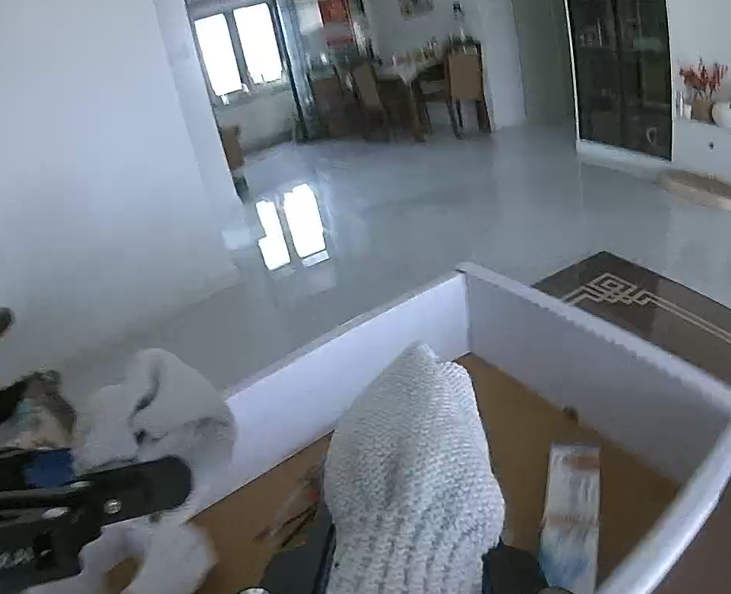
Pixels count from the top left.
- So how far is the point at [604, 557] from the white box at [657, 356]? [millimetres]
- 150mm
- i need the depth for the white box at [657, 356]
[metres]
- 0.289m
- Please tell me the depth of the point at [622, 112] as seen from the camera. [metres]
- 2.799m
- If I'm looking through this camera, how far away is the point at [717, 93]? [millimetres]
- 2128mm
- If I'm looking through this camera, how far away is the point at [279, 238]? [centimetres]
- 280.0cm
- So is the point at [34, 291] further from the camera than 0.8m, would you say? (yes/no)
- yes
